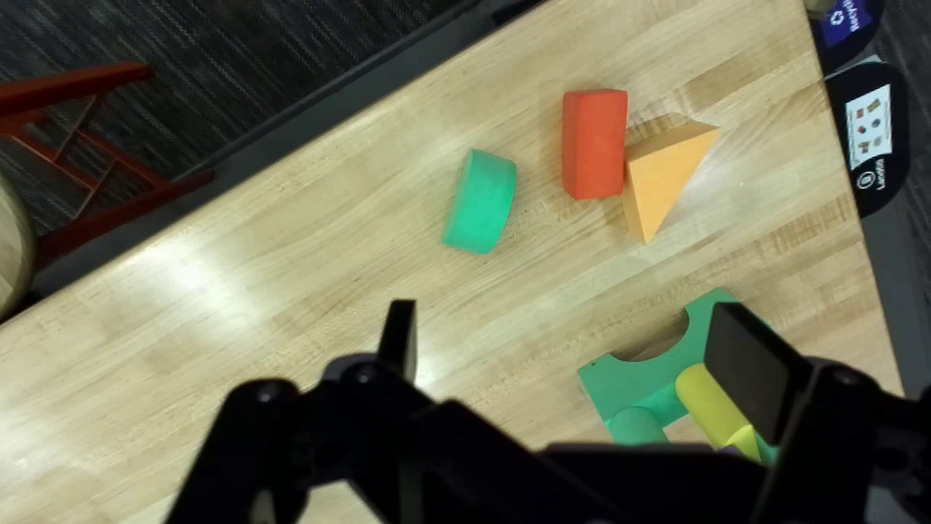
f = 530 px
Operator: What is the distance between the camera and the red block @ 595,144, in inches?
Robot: Roughly 15.1 inches from the viewpoint.
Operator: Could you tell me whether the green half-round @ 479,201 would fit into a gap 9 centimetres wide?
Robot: yes
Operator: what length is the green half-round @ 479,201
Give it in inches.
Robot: 3.0 inches or so.
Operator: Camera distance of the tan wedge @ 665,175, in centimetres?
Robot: Approximately 40.1 centimetres.
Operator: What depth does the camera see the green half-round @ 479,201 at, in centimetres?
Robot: I'd say 39.3 centimetres.
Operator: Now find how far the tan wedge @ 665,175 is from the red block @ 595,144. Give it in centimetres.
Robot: roughly 6.2 centimetres
